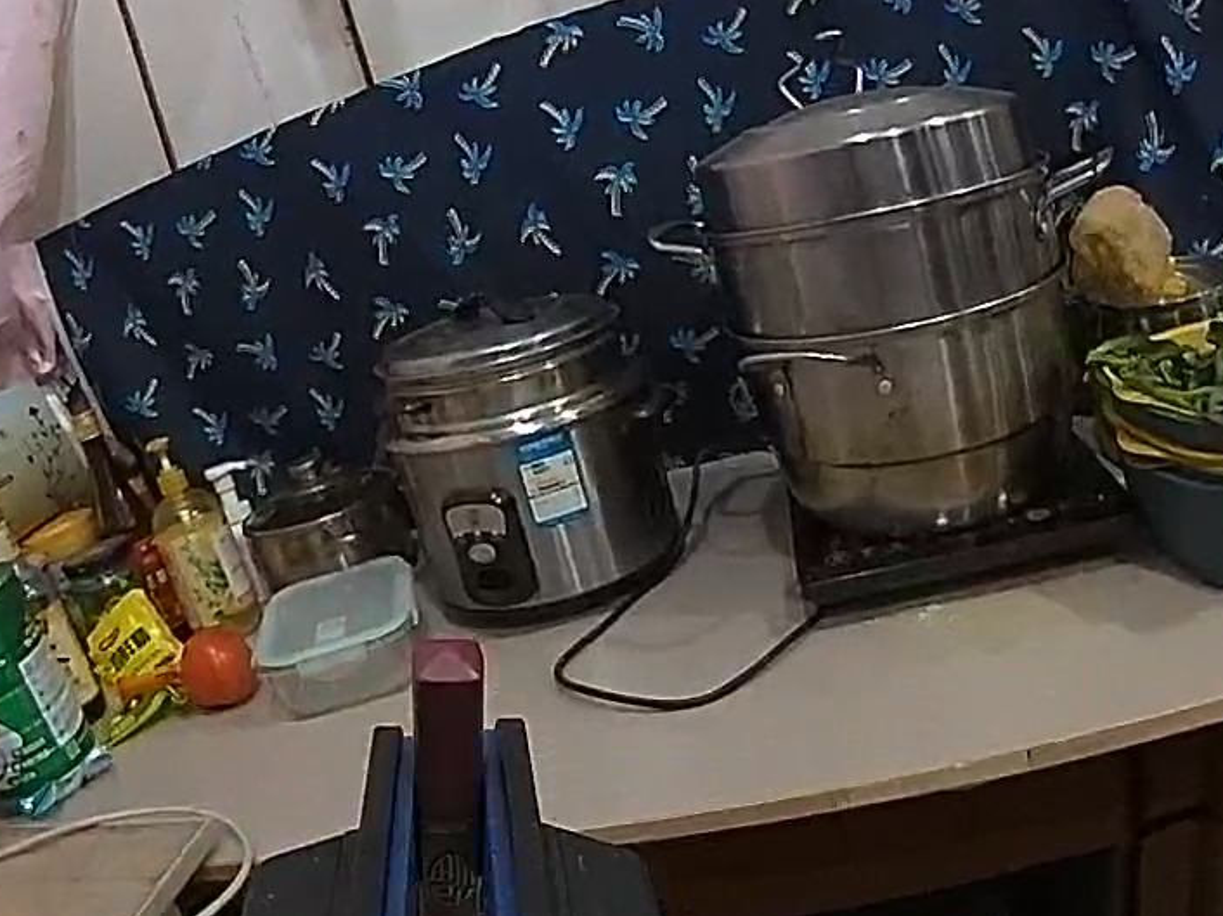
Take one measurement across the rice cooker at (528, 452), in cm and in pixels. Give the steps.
True size ≈ 24.0 cm
Edge pixels: (402, 490), (656, 414)
Size in pixels = √((656 − 402)² + (490 − 414)²) = 265 px
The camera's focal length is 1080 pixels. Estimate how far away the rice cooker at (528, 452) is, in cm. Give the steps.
Distance from the camera = focal length × true size ÷ size in pixels = 1080 × 24.0 ÷ 265 = 97.8 cm
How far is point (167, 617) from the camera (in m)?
1.15
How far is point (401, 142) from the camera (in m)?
1.13
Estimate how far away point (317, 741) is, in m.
0.89
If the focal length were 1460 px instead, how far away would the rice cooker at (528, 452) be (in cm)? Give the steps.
Distance from the camera = focal length × true size ÷ size in pixels = 1460 × 24.0 ÷ 265 = 132.2 cm
